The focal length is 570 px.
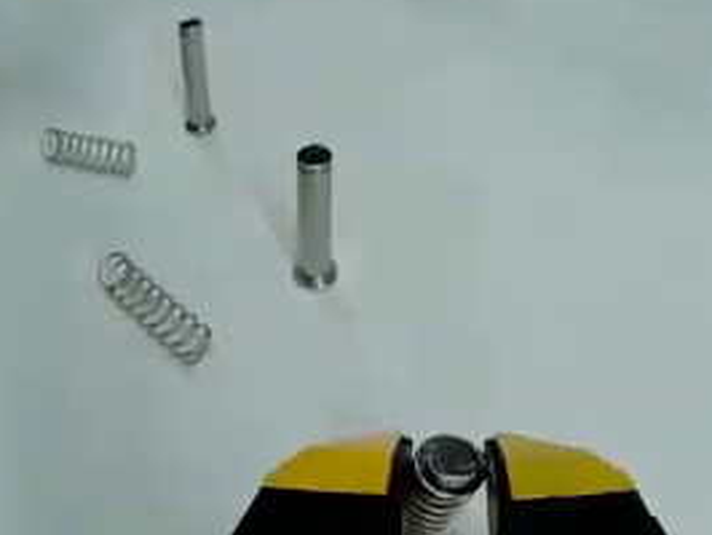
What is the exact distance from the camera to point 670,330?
0.21 metres

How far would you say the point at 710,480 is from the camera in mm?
163

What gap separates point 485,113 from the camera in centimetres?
32.7

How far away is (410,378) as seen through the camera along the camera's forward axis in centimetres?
19.3

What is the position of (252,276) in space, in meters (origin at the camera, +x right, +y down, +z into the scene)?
(-0.041, 0.004, 0.221)

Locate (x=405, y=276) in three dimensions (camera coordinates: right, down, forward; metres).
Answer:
(0.020, 0.004, 0.227)

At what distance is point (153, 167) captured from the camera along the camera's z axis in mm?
265

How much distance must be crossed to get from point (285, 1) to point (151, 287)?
313 mm

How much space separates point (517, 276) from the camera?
231mm

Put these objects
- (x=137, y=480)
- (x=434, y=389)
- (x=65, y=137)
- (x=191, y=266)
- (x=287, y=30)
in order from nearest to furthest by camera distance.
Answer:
(x=137, y=480)
(x=434, y=389)
(x=191, y=266)
(x=65, y=137)
(x=287, y=30)

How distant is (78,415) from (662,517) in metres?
0.20

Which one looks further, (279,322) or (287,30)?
(287,30)

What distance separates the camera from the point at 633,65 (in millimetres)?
412

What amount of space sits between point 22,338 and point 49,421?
0.04 m

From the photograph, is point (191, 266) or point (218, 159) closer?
point (191, 266)

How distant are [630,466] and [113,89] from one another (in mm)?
332

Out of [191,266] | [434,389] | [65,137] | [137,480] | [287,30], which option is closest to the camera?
[137,480]

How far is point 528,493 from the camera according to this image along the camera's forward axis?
3.41 inches

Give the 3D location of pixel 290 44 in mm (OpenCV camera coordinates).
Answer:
(-49, -154, 373)

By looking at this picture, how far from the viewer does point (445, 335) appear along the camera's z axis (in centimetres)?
20.7

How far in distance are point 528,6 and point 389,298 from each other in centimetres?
39.1

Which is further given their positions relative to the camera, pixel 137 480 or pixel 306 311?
pixel 306 311

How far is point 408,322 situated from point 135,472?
11.2 centimetres
